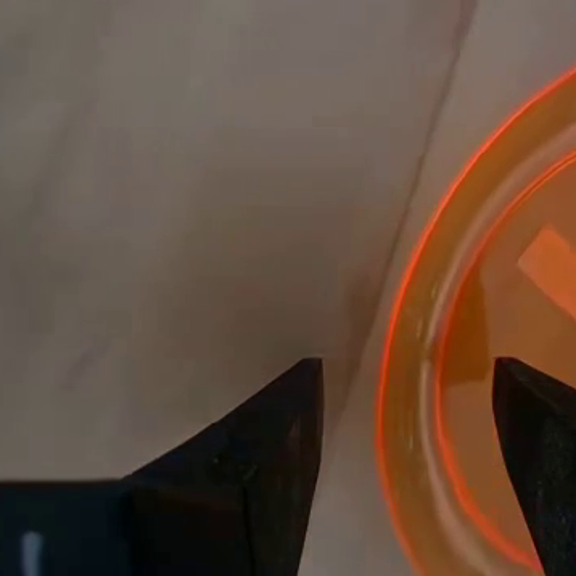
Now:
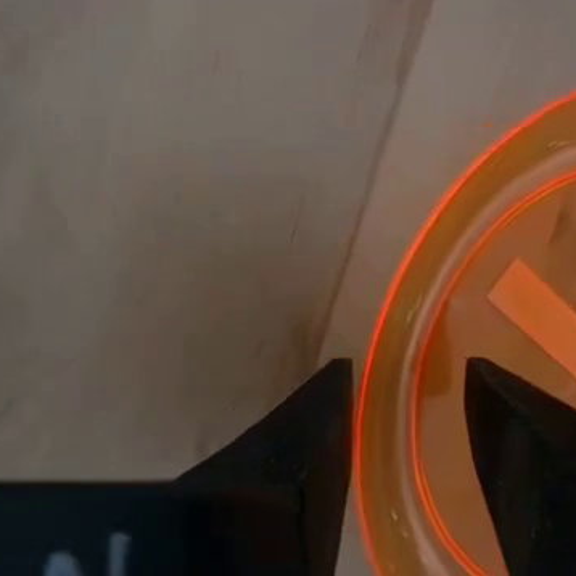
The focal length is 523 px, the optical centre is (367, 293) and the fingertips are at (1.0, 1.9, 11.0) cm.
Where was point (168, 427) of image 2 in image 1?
[222, 388]
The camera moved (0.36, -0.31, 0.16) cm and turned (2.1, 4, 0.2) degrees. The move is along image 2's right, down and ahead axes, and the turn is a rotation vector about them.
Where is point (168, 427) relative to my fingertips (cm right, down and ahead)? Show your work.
In image 1: (222, 388)
Lens distortion: small
Without the rotation = (222, 388) rotated by (-2.1, -4, -0.2) degrees = (181, 411)
Disparity in y = 411 − 427 = -16 px
Pixels from centre = 411 − 293 = 118 px
Depth = (focal length × move down − pixels from centre × move ahead) / disparity = (523 × (-0.31) − 118 × 0.16) / (-16) = (-162.13 − 18.88) / (-16) = -181.01 / (-16) = 11.3 cm
Right of the camera = (x − centre x) × depth / focal length = (168 − 367) × 11.3 / 523 = -4.3 cm
Down from the camera = (y − centre y) × depth / focal length = (427 − 293) × 11.3 / 523 = 2.9 cm
Offset = (right, down, depth) − fingertips = (-4.3, 2.9, 11.3) − (1.0, 1.9, 11.0) = (-5.3, 1.0, 0.3) cm
Between the fingers? no
